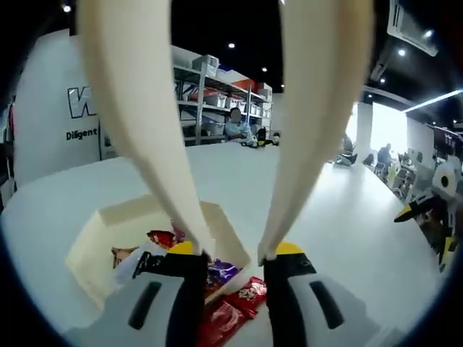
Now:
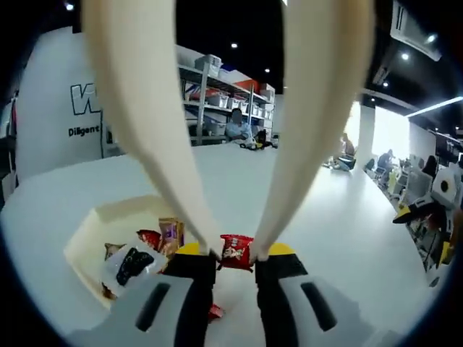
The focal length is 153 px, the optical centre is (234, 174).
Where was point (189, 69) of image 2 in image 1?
[186, 69]
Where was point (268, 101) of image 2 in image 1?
[266, 100]
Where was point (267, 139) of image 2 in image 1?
[266, 138]
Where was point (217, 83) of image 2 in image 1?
[215, 83]
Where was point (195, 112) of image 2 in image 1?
[194, 112]
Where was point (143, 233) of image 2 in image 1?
[155, 235]
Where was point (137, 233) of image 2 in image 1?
[148, 234]
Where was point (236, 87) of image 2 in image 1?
[234, 87]
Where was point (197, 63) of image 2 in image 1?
[195, 63]
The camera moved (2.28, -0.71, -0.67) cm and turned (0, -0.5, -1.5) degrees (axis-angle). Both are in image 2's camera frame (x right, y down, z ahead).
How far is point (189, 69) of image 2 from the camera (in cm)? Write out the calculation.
Same point in image 1: (186, 69)
Lens distortion: too large to triangulate
Estimated depth: about 182.6 cm
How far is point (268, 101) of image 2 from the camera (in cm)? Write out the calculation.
Same point in image 1: (266, 100)
Lens distortion: too large to triangulate
Estimated depth: about 389.8 cm
